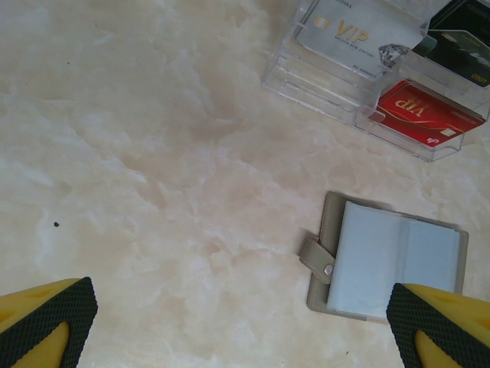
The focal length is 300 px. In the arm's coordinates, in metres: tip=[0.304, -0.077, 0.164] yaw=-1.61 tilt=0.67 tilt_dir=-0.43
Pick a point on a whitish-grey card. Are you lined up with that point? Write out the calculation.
Whitish-grey card: at (352, 31)
Going straight down, the gripper lands at: (185, 258)
Offset right in the picture: about 0.117 m
Offset up in the picture: about 0.181 m
Picture right, in the arm's axes = (cos(yaw), sin(yaw)) = (cos(-1.61), sin(-1.61)) = (-0.039, -0.999)
Picture up, in the arm's axes = (-sin(yaw), cos(yaw)) = (0.999, -0.039)
Move = offset right * picture right + offset up * picture up = 0.117 * (-0.039, -0.999) + 0.181 * (0.999, -0.039) = (0.176, -0.124) m
Target = tip + move = (0.304, -0.077) + (0.176, -0.124) = (0.480, -0.201) m
Length of the move = sqrt(0.176^2 + (-0.124)^2) = 0.215 m
Lined up (within 0.02 m)? 0.215 >= 0.02, so no
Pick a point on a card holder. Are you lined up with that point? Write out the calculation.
Card holder: at (390, 264)
Going straight down, the gripper lands at: (185, 258)
Offset right in the picture: about 0.183 m
Offset up in the picture: about -0.006 m
Picture right, in the arm's axes = (cos(yaw), sin(yaw)) = (cos(-1.61), sin(-1.61)) = (-0.039, -0.999)
Picture up, in the arm's axes = (-sin(yaw), cos(yaw)) = (0.999, -0.039)
Move = offset right * picture right + offset up * picture up = 0.183 * (-0.039, -0.999) + (-0.006) * (0.999, -0.039) = (-0.013, -0.183) m
Target = tip + move = (0.304, -0.077) + (-0.013, -0.183) = (0.291, -0.260) m
Length of the move = sqrt((-0.013)^2 + (-0.183)^2) = 0.183 m
Lined up (within 0.02 m)? 0.183 >= 0.02, so no
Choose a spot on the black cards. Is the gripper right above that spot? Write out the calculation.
Black cards: at (459, 31)
Going straight down, the gripper lands at: (185, 258)
Offset right in the picture: about 0.196 m
Offset up in the picture: about 0.180 m
Picture right, in the arm's axes = (cos(yaw), sin(yaw)) = (cos(-1.61), sin(-1.61)) = (-0.039, -0.999)
Picture up, in the arm's axes = (-sin(yaw), cos(yaw)) = (0.999, -0.039)
Move = offset right * picture right + offset up * picture up = 0.196 * (-0.039, -0.999) + 0.180 * (0.999, -0.039) = (0.172, -0.203) m
Target = tip + move = (0.304, -0.077) + (0.172, -0.203) = (0.476, -0.280) m
Length of the move = sqrt(0.172^2 + (-0.203)^2) = 0.266 m
Lined up (within 0.02 m)? 0.266 >= 0.02, so no
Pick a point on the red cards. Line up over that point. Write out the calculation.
Red cards: at (425, 115)
Going straight down, the gripper lands at: (185, 258)
Offset right in the picture: about 0.207 m
Offset up in the picture: about 0.129 m
Picture right, in the arm's axes = (cos(yaw), sin(yaw)) = (cos(-1.61), sin(-1.61)) = (-0.039, -0.999)
Picture up, in the arm's axes = (-sin(yaw), cos(yaw)) = (0.999, -0.039)
Move = offset right * picture right + offset up * picture up = 0.207 * (-0.039, -0.999) + 0.129 * (0.999, -0.039) = (0.121, -0.212) m
Target = tip + move = (0.304, -0.077) + (0.121, -0.212) = (0.425, -0.289) m
Length of the move = sqrt(0.121^2 + (-0.212)^2) = 0.244 m
Lined up before the move (within 0.02 m)? 0.244 >= 0.02, so no
